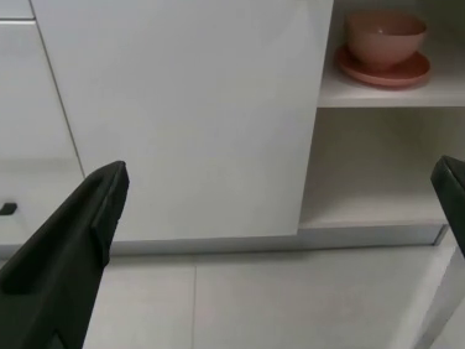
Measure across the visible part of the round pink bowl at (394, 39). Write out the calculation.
Real size ≈ 12.5 cm
Endpoints: (348, 39), (423, 39)
Size in pixels = 423 - 348 = 75 px
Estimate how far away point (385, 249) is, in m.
0.95
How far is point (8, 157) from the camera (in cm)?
65.5
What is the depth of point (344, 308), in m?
0.84
